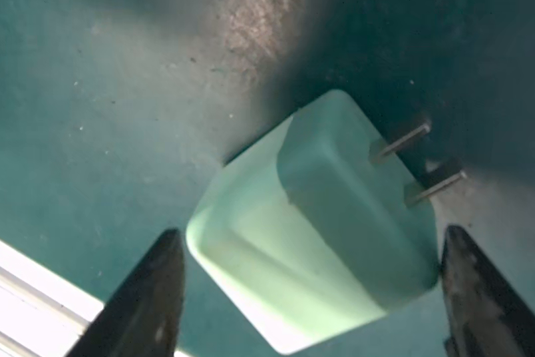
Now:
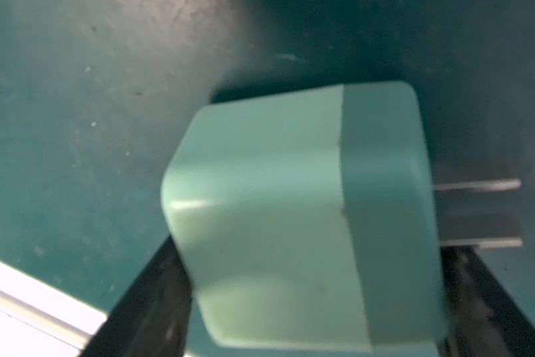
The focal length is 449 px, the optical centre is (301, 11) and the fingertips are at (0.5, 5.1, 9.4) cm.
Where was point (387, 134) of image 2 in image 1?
[311, 131]
